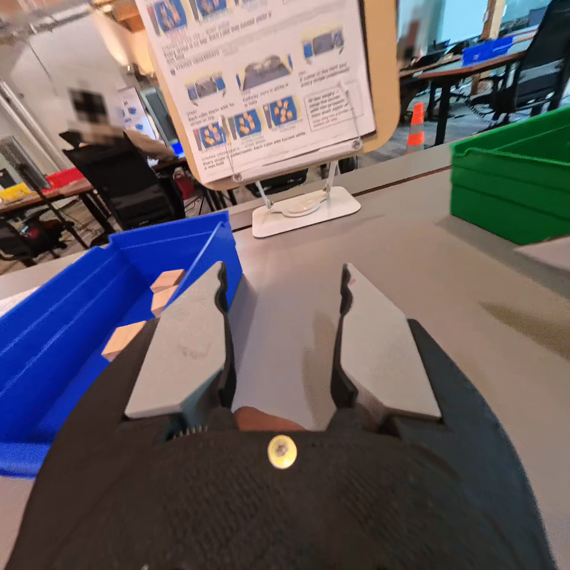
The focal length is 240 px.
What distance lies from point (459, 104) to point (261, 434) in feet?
20.480

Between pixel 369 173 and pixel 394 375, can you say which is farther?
pixel 369 173

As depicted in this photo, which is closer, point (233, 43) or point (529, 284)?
point (529, 284)

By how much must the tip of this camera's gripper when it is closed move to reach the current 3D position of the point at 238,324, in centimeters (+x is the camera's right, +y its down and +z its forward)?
(-6.0, 6.5, 15.6)

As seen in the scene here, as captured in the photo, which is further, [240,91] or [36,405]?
[240,91]

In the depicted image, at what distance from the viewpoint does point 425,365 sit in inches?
2.86

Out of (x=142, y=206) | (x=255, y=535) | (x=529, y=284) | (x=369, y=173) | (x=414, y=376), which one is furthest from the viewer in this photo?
(x=142, y=206)

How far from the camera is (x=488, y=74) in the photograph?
3.233 m

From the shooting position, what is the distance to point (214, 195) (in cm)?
250.4

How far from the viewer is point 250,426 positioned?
20.9 centimetres

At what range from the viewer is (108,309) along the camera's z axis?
0.360 meters

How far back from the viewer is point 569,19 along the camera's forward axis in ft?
5.782

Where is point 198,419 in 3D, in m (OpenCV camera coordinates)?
(-0.024, 0.038, 0.067)

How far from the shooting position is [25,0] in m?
3.302

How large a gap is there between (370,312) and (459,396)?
1.46 inches

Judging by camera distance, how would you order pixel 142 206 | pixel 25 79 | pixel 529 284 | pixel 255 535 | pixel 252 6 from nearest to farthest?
pixel 255 535 → pixel 529 284 → pixel 252 6 → pixel 142 206 → pixel 25 79

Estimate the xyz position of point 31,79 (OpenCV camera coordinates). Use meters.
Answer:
(-5.072, -4.116, 4.781)

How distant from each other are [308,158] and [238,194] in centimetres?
317.1

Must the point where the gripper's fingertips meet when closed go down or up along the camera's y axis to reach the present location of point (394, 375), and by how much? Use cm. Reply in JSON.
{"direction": "down", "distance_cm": 4.1}

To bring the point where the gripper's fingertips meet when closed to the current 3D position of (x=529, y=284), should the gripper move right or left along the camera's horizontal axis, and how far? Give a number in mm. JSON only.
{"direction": "right", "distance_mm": 256}

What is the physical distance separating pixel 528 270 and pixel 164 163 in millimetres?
2346

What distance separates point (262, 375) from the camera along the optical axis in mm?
244

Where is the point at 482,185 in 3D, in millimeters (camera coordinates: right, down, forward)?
(255, -128, 309)

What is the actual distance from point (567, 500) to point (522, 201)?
0.278m

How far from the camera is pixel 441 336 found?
230 millimetres

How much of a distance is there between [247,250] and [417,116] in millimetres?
1817

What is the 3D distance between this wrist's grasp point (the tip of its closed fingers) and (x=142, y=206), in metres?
2.259
